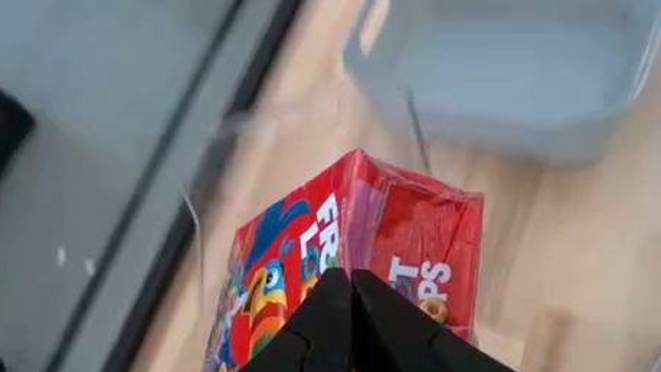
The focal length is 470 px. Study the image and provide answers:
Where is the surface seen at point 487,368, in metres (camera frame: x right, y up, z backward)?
(0.021, -0.024, -0.061)

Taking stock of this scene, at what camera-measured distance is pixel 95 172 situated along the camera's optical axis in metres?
1.825

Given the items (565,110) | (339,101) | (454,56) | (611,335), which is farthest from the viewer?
(339,101)

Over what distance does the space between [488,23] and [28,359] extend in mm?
1791

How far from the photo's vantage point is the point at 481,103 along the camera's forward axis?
0.387 m

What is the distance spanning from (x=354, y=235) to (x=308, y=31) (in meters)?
0.418

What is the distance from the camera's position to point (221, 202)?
44.1 centimetres

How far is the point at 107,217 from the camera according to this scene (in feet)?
5.551

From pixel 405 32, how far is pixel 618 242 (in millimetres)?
241

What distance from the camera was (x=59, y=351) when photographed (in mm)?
1501

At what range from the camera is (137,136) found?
5.997 ft

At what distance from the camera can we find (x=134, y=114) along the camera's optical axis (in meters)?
1.890

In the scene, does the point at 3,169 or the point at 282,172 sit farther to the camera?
the point at 3,169

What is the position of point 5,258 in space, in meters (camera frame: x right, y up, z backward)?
(-1.314, -0.292, -1.790)

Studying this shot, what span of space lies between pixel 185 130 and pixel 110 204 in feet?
1.301

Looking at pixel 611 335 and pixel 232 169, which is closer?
pixel 611 335

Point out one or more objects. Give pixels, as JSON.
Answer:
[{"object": "red packet", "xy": [346, 261]}]

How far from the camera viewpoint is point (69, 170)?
6.175ft
